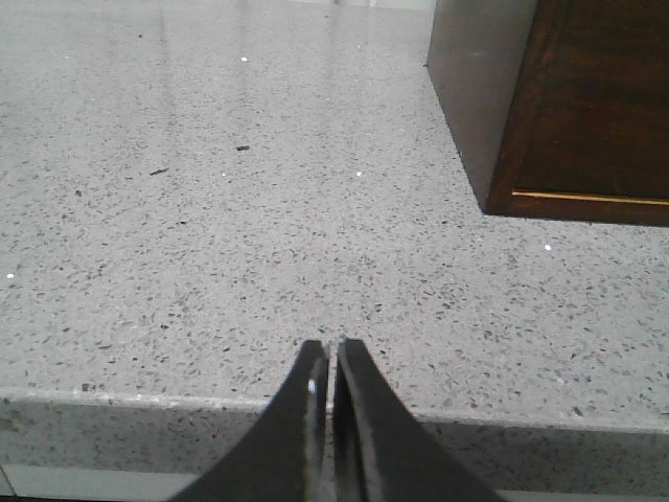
Query: Tell me how far it is between the surface at <369, 140> and the surface at <154, 293>. (Unit: mm) Return JSON.
Result: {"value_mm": 180}
Query: Along the viewing direction, how far away is the surface at <548, 408>, in mm? Return JSON.
Result: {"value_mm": 170}
Query: Is the surface at <369, 140> less than 220 millimeters from the camera? Return JSON.
Result: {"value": false}
Query: So how far away from us is the surface at <595, 209> in this picture, in mm? Return JSON.
Result: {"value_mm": 256}
Query: How far away does the surface at <576, 366> sit from the point where this was shot, in mm? Return JSON.
Result: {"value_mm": 185}
Query: Please tell me the depth of the surface at <605, 226> as seen from the camera. (Unit: mm) Return JSON.
Result: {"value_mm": 260}
Query: How far is it from the surface at <96, 352> over to the surface at <605, 226>, in mm? Return JSON.
Result: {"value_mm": 236}
